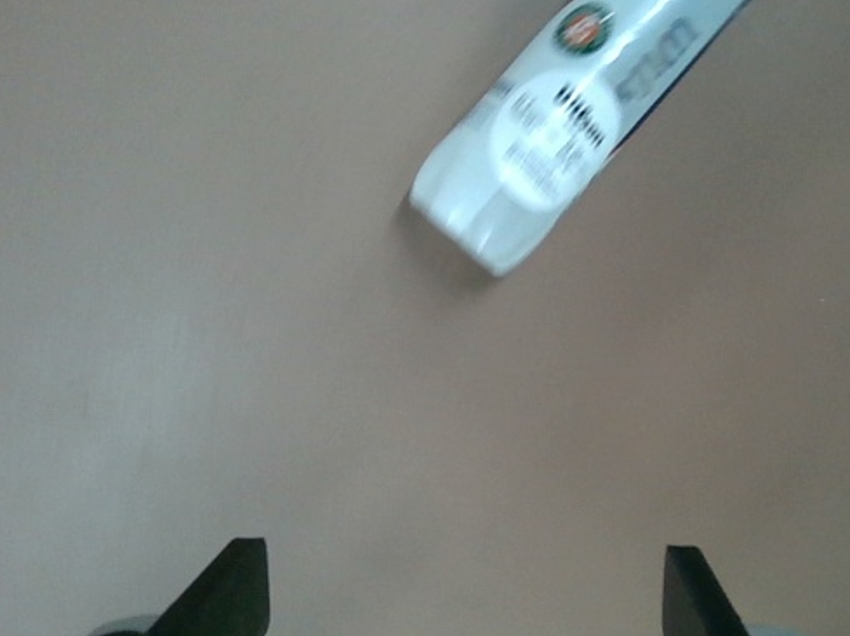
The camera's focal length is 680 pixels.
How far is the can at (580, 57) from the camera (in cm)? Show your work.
Actual size: about 6.9 cm
Endpoints: (545, 26), (647, 115)
Apparent size = sqrt((647 - 545)^2 + (115 - 26)^2) = 135 px
Distance from the camera = focal length * actual size / apparent size = 680 * 6.9 / 135 = 34.8 cm
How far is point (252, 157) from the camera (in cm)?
37.3
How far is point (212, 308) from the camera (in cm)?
38.8
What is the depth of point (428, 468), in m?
0.441
